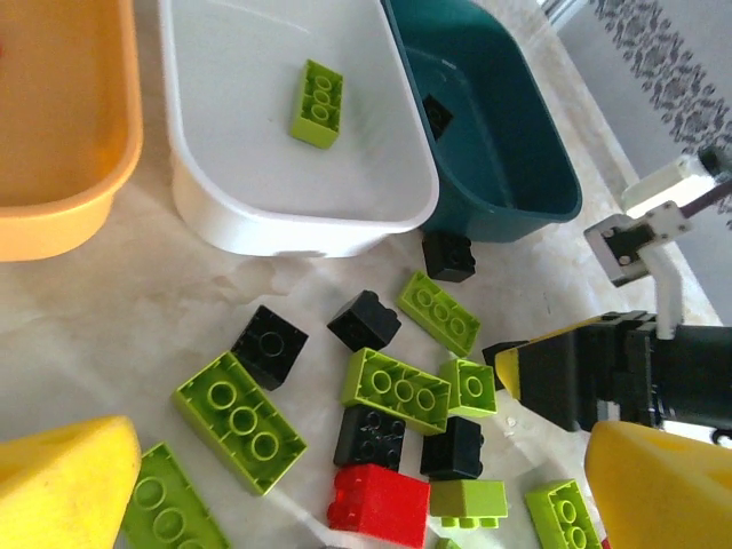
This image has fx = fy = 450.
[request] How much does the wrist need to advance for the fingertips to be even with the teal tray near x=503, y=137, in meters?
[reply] 0.39 meters
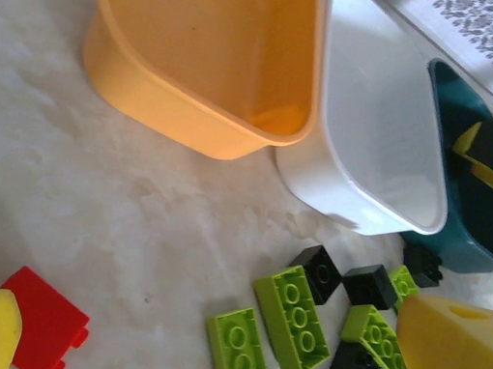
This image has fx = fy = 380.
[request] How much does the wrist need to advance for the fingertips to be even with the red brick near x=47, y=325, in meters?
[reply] 0.05 meters
